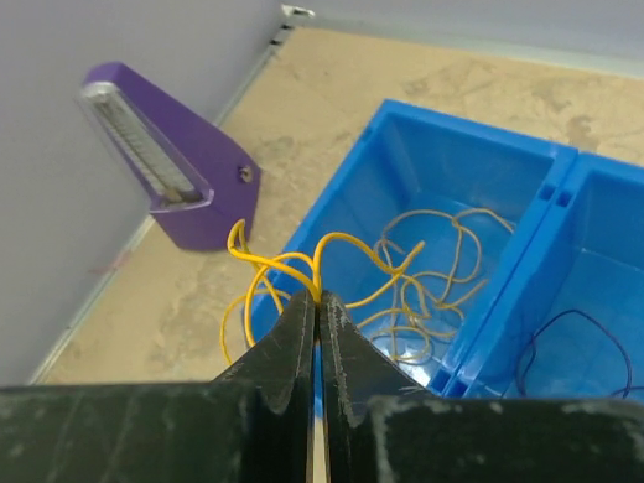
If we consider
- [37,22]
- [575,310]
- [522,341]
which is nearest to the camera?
[522,341]

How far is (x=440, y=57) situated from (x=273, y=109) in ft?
0.675

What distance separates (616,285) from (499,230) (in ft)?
0.318

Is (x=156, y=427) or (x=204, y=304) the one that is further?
(x=204, y=304)

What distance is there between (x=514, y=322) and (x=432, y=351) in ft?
0.365

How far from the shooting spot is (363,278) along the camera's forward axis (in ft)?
1.464

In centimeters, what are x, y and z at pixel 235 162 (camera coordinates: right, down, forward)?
(-9.1, -8.3, 51.8)

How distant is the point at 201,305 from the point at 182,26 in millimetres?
350

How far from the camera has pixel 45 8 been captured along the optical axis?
1.577 feet

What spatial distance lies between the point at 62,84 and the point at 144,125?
0.171 metres

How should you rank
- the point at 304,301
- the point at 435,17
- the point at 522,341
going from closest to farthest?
1. the point at 304,301
2. the point at 522,341
3. the point at 435,17

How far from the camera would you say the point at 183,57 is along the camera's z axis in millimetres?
620

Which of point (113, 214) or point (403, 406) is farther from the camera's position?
point (113, 214)

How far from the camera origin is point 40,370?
580mm

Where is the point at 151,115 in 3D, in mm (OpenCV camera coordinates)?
(-147, -108, 420)

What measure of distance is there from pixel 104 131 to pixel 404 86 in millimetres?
313

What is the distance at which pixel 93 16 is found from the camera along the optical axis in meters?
0.518

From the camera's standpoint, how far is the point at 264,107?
61.0 cm

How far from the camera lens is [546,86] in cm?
47.1

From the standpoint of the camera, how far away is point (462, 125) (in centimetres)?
35.0

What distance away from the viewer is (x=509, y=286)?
288mm

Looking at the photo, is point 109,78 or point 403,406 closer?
point 403,406

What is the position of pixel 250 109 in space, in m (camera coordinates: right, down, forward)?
(-0.090, -0.167, 0.617)
